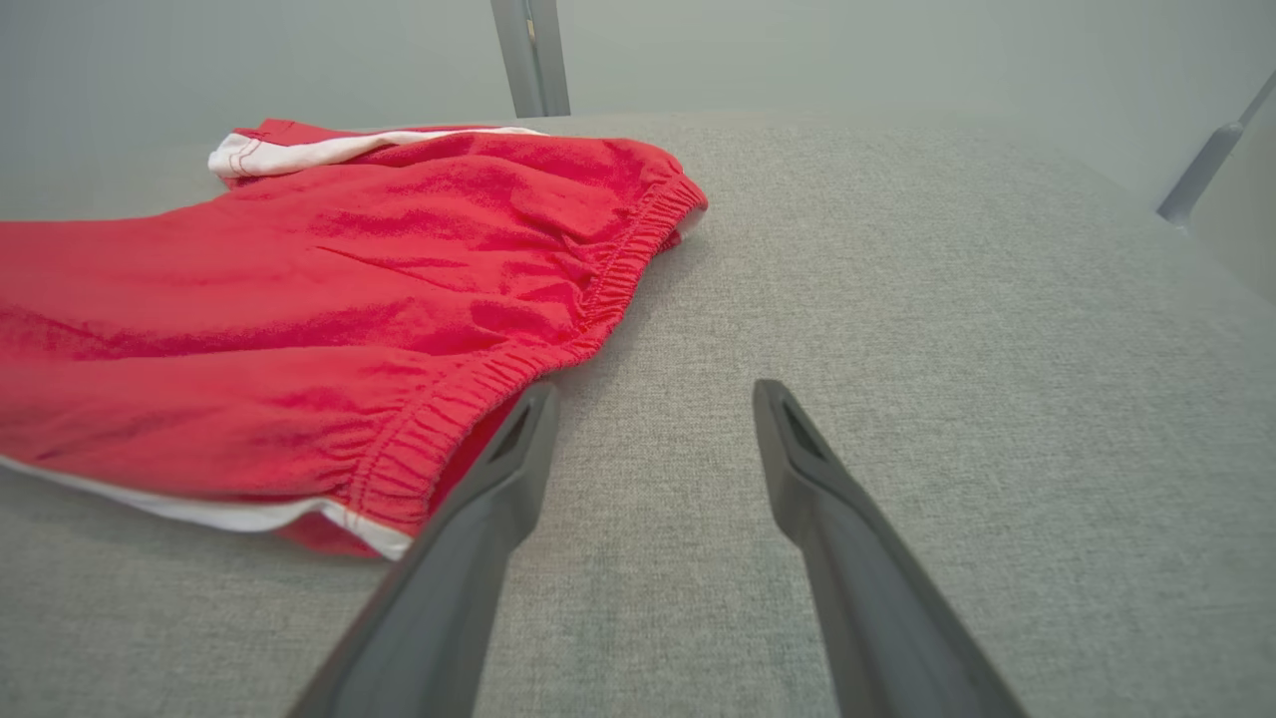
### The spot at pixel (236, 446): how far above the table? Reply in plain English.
It's 34 mm up.

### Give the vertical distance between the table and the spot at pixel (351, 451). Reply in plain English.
Its height is 33 mm.

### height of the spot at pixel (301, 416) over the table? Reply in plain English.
Its height is 37 mm.

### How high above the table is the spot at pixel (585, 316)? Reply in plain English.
Its height is 19 mm.

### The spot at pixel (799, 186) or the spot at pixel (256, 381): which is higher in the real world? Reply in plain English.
The spot at pixel (256, 381) is higher.

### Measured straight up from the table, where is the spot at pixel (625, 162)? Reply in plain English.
Its height is 35 mm.

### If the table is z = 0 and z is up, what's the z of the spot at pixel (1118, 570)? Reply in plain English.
It's 0 mm up.

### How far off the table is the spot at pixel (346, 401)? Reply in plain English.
Its height is 34 mm.

